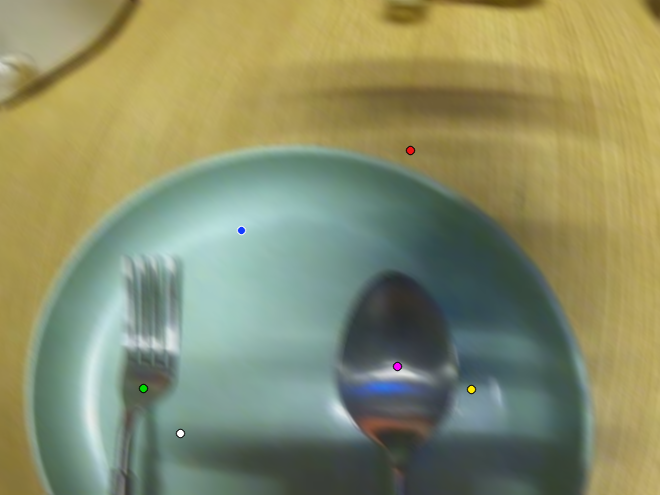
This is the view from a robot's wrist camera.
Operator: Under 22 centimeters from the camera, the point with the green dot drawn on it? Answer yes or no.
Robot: yes
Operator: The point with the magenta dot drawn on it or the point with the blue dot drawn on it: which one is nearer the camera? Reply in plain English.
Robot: From the camera's viewpoint, the closer of the point with the magenta dot drawn on it and the point with the blue dot drawn on it is the point with the magenta dot drawn on it.
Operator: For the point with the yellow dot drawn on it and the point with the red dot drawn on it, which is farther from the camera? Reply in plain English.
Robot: Between the point with the red dot drawn on it and the point with the yellow dot drawn on it, the one that lies farther from the camera is the point with the red dot drawn on it.
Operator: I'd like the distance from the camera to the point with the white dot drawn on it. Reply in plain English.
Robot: In camera coordinates, the point with the white dot drawn on it has a depth of 14.8 centimeters.
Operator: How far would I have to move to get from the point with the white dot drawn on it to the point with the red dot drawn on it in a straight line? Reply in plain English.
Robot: Taking depth into account, the point with the white dot drawn on it and the point with the red dot drawn on it are 15.9 centimeters apart.
